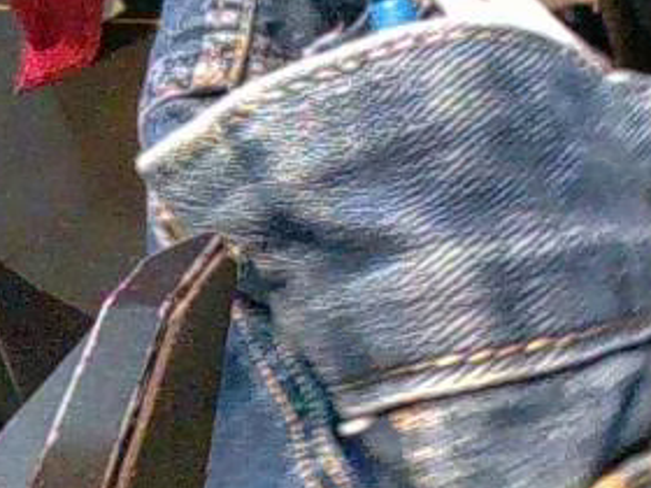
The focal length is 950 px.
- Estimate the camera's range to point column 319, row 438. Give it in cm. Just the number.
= 13.4
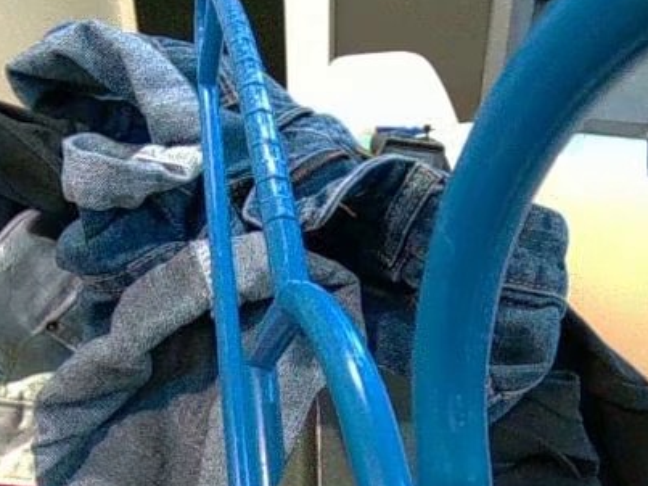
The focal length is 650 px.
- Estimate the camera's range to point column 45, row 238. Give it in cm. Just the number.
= 32.5
